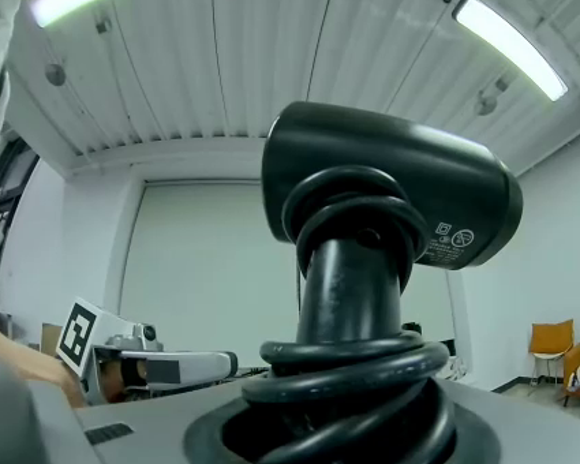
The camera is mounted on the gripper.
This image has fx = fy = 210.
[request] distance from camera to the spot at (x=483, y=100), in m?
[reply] The camera is 1.036 m from the spot at (x=483, y=100).
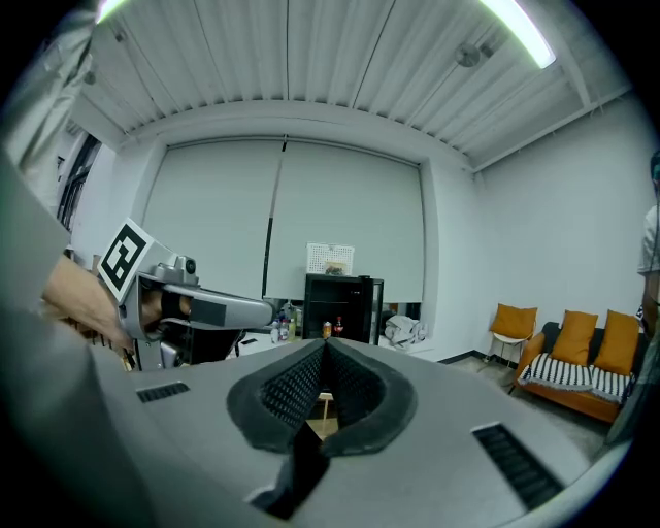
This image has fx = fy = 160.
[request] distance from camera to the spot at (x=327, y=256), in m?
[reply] The camera is 1.052 m from the spot at (x=327, y=256).
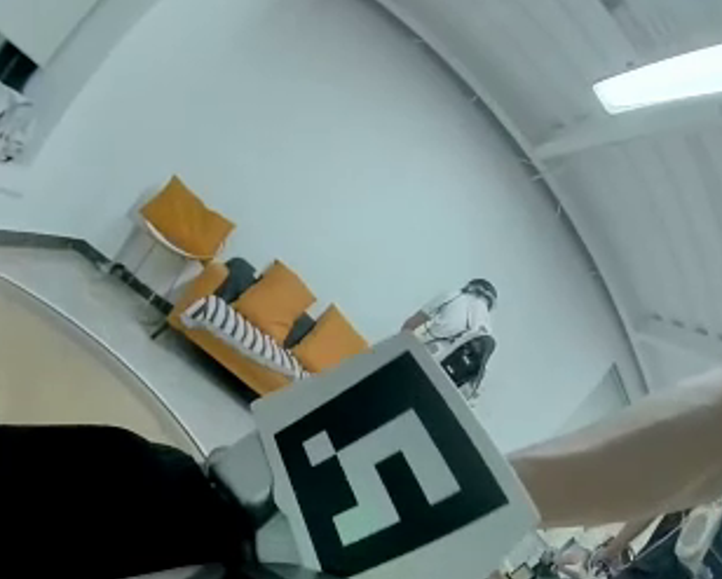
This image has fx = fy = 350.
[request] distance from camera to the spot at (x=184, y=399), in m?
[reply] The camera is 1.369 m from the spot at (x=184, y=399).
